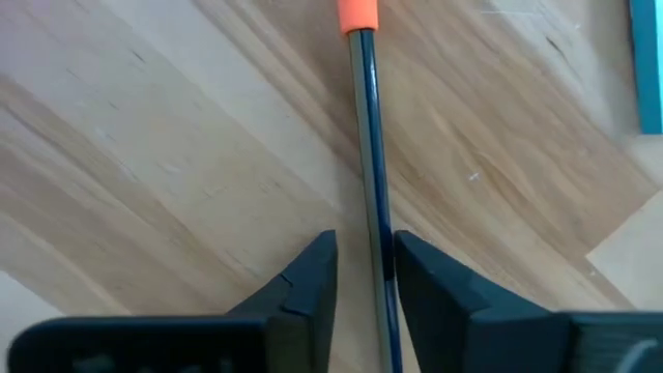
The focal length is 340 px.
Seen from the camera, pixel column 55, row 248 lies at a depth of 10.5cm.
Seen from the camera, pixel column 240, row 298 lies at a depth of 11.4cm.
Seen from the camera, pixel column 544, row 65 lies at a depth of 10.1cm.
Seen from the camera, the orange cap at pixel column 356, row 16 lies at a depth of 8.8cm.
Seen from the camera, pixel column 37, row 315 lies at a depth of 11.0cm.
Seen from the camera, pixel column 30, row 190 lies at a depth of 10.1cm.
